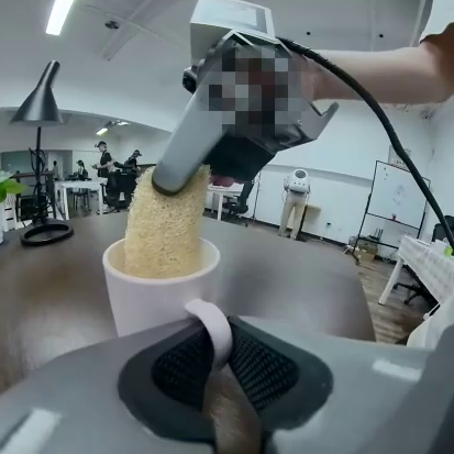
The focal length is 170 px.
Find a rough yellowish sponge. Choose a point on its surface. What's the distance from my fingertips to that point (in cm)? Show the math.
Where the fingertips would meet: at (229, 312), depth ≈ 11.0 cm
Rough yellowish sponge: at (163, 230), depth ≈ 11.5 cm
Ahead = object depth - fingertip depth = 11.5 - 11.0 = 0.5 cm
Right of the fingertips ≈ -4.7 cm
Down from the fingertips ≈ -5.8 cm
Total distance = √(ahead² + right² + down²) = √(0.5² + (-4.7)² + (-5.8)²) = 7.5 cm
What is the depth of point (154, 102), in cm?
308.6
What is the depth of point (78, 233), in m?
0.359
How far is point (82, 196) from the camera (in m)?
3.382
